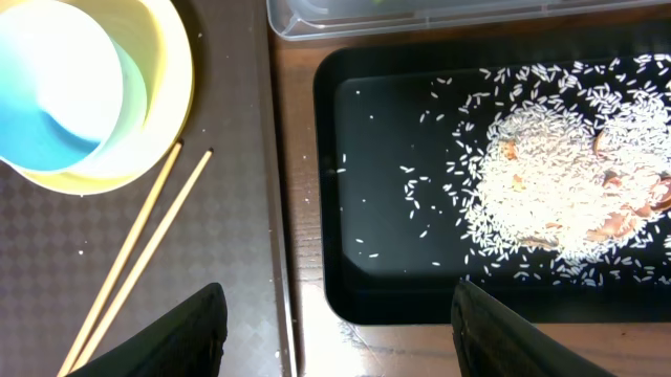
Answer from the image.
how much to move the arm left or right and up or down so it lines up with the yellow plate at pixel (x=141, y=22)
left 15.6cm, up 7.9cm

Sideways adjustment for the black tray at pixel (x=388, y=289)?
right 4.3cm

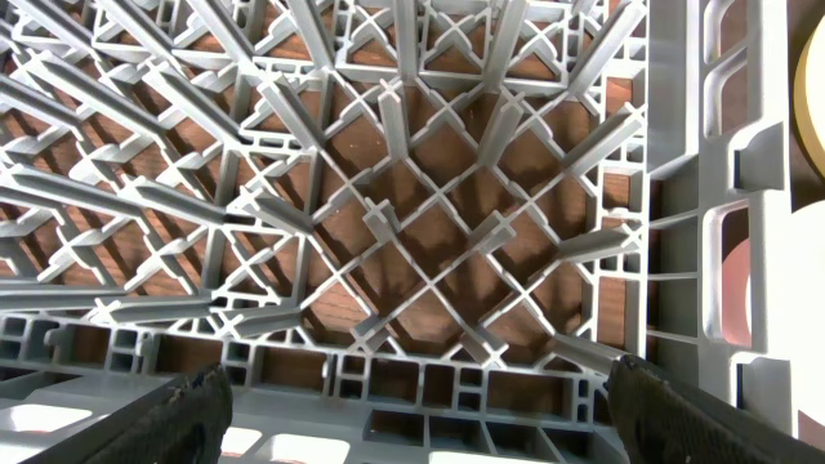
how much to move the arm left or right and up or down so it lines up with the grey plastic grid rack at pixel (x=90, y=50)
left 21.5cm, up 6.0cm

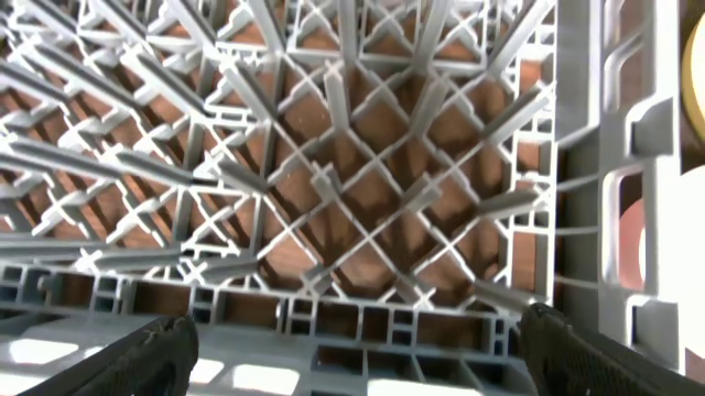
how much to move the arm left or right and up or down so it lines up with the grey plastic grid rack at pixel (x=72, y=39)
left 21.9cm, up 6.3cm

